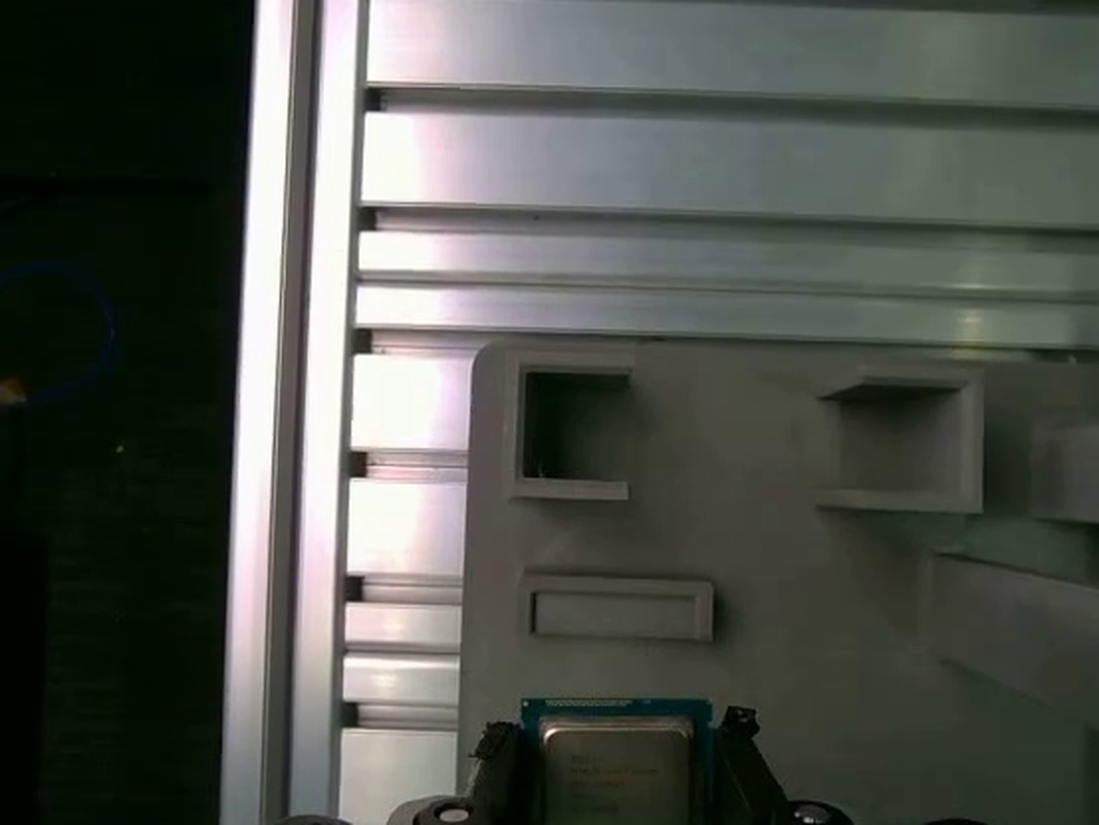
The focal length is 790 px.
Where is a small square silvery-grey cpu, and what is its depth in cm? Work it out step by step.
Pixel: (617, 772)
Edge pixels: (544, 801), (691, 801)
Size in the image = 691 - 544 = 147 px
Real size ~ 2.6 cm
Depth = focal length * real size / size in the image = 790 * 2.6 / 147 = 14.0 cm
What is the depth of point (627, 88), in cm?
25.6
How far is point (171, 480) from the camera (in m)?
1.108
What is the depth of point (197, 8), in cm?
113.4
